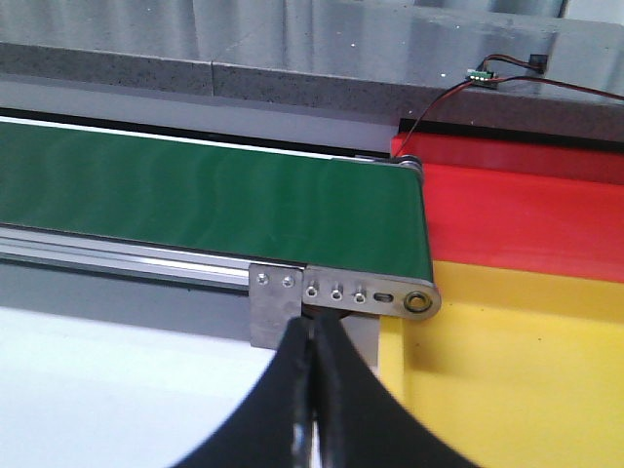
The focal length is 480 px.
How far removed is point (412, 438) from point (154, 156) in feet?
1.22

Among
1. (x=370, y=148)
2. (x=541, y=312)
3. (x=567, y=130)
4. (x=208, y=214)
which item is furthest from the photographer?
(x=370, y=148)

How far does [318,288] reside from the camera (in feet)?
0.94

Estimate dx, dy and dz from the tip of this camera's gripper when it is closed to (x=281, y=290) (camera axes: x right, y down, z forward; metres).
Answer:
(-0.020, 0.009, 0.177)

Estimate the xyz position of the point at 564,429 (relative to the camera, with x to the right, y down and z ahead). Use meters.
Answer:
(0.147, 0.119, 0.279)

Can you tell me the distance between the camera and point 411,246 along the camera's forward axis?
0.31 meters

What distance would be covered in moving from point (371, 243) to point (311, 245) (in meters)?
0.04

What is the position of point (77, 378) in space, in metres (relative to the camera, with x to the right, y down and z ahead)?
(-0.141, 0.095, 0.295)

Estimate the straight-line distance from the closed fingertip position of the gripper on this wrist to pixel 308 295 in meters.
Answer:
0.17

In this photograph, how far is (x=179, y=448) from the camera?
0.856ft

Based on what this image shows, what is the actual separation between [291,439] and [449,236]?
1.306ft

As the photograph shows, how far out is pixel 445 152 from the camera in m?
0.56

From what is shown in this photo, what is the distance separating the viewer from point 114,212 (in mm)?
323

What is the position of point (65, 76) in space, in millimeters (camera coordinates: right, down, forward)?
(-290, -175, 579)

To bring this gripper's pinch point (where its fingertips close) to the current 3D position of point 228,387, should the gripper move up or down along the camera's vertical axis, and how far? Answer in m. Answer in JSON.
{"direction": "down", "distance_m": 0.069}

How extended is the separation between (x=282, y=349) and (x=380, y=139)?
0.51 metres

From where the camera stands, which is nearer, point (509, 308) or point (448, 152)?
point (509, 308)

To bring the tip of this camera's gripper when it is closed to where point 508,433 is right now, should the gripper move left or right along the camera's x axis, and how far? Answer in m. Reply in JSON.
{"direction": "right", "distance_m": 0.111}

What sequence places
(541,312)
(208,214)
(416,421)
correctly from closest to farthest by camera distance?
(416,421) < (208,214) < (541,312)

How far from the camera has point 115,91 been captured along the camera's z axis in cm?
59.2

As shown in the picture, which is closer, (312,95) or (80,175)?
(80,175)

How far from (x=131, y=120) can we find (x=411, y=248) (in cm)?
45.0

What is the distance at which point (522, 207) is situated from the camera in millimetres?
496

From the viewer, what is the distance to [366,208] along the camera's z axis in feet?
1.14

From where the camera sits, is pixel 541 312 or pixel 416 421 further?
pixel 541 312

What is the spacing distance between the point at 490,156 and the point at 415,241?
29.4cm

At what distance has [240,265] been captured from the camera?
0.29m
